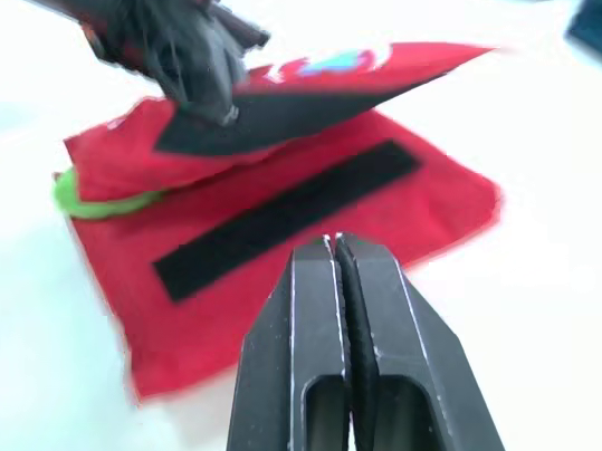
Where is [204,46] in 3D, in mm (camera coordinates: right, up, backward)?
(-38, 70, -168)

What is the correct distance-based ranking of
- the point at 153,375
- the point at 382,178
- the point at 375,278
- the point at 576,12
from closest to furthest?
1. the point at 375,278
2. the point at 153,375
3. the point at 382,178
4. the point at 576,12

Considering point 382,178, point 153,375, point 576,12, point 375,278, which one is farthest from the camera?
point 576,12

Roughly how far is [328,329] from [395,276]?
1.7cm

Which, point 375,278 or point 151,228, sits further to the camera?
point 151,228

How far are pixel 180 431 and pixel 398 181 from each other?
0.150 m

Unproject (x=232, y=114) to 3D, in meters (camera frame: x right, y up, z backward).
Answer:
(-0.026, 0.042, -0.164)

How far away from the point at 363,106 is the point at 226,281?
0.296ft

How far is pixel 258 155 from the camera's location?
175mm

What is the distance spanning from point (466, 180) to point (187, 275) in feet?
0.461

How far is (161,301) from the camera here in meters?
0.180

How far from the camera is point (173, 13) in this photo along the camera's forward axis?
0.577 ft

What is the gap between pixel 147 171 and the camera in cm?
17.7

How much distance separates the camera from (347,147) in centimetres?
22.5

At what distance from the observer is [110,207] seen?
0.204 meters

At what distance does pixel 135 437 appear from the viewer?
17.6 centimetres

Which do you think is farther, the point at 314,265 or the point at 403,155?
the point at 403,155

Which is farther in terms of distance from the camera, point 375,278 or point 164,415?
point 164,415

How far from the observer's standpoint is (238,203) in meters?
0.207

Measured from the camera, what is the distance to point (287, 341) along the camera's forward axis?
0.207ft

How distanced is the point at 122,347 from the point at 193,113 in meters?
0.114

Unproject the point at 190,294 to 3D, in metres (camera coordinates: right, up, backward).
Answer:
(-0.047, -0.029, -0.182)
